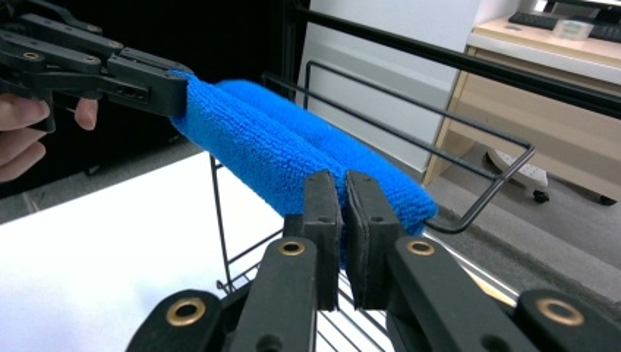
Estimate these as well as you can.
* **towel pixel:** (279, 138)
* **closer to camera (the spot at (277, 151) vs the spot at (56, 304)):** The spot at (277, 151).
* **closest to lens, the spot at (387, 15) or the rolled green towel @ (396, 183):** Not visible.
